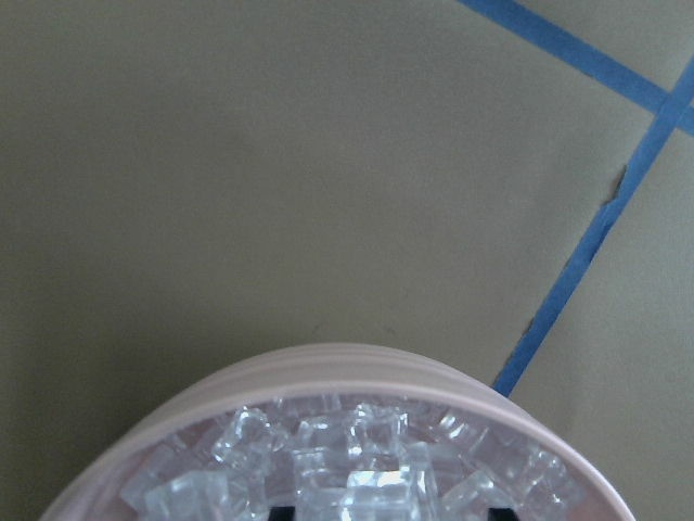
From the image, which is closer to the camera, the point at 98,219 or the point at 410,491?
the point at 410,491

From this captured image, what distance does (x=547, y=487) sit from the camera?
16.9 cm

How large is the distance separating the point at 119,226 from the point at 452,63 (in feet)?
0.506

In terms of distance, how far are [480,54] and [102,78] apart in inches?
5.97

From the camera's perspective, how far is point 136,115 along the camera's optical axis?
0.202m

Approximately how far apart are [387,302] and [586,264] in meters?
0.092

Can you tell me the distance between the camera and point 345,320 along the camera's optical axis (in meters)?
0.229

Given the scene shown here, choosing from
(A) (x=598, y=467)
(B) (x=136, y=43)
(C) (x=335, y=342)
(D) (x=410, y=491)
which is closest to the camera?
(D) (x=410, y=491)

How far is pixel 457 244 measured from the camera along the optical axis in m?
0.223

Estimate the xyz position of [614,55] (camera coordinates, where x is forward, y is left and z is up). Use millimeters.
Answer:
(206, -110, 84)

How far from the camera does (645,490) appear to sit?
263 millimetres

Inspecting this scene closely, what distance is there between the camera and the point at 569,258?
228 mm

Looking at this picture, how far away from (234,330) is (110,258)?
62 mm

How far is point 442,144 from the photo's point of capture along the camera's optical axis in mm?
212

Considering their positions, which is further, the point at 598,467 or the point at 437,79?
the point at 598,467

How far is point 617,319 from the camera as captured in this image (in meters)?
0.237

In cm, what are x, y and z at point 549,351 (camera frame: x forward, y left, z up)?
(23.9, -9.6, -4.4)

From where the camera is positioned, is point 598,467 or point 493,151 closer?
point 493,151

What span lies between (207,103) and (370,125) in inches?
2.62

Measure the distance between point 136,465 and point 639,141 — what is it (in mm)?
236

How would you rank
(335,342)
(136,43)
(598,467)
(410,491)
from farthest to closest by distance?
(598,467), (335,342), (136,43), (410,491)

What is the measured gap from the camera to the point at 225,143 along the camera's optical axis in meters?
0.207

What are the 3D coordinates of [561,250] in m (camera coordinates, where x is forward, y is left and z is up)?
(0.227, -0.096, 0.004)
